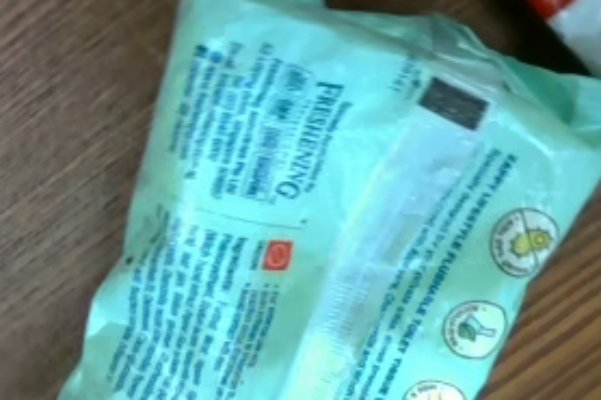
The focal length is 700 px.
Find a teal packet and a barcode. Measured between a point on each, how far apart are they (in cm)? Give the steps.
Teal packet: at (377, 163), depth ≈ 10.6 cm
Barcode: at (448, 100), depth ≈ 10.4 cm
Difference in the image plane ≈ 1.4 cm
Depth difference = 10.6 − 10.4 = 0.2 cm
Straight-line distance = √(difference in the image plane² + depth difference²) = √(1.4² + 0.2²) = 1.4 cm
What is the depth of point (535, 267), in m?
0.122
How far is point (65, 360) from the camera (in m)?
0.146
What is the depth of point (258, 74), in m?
0.098
